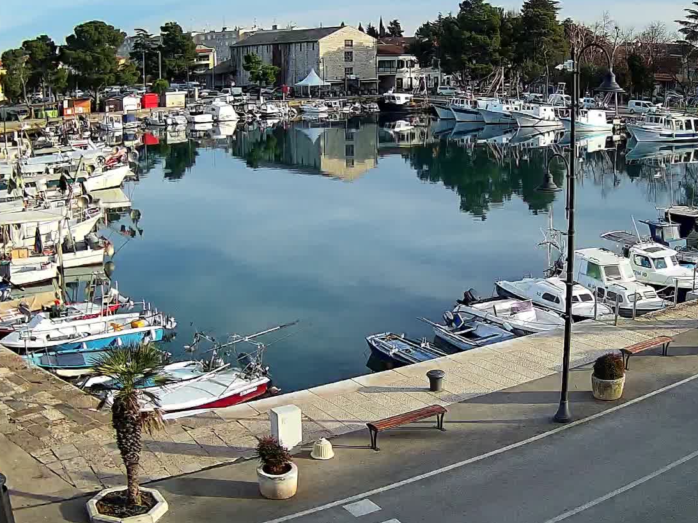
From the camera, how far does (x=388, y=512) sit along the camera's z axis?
14985 mm

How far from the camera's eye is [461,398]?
20.4m

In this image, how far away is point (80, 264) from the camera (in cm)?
4380

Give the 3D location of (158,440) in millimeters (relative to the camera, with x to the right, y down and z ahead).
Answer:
(-3572, 3392, 18304)

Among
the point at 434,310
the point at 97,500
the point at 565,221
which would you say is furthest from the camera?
the point at 565,221

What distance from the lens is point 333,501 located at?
15.4 metres

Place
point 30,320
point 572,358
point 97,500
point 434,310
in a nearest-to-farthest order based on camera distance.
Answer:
point 97,500 < point 572,358 < point 30,320 < point 434,310

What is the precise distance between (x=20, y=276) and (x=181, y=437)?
23078 millimetres

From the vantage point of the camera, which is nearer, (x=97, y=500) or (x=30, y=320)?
(x=97, y=500)

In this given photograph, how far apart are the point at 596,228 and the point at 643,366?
37.2m

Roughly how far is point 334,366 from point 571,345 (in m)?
9.86

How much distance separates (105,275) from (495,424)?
26.5 meters

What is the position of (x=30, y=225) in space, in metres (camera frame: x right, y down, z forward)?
(-13.42, -1.50, 41.55)

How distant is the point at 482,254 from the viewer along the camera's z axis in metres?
49.1

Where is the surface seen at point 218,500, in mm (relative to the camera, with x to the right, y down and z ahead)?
(-2098, 3877, 15648)

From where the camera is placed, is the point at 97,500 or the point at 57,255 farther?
the point at 57,255

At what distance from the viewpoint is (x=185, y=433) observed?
18668 mm

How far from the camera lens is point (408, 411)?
763 inches

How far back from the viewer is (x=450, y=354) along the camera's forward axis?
1061 inches

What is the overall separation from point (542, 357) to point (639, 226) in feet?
125

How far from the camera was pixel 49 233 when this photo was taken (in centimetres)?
4254

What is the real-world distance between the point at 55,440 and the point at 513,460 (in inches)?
339

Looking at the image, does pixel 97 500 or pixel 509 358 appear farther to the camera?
pixel 509 358
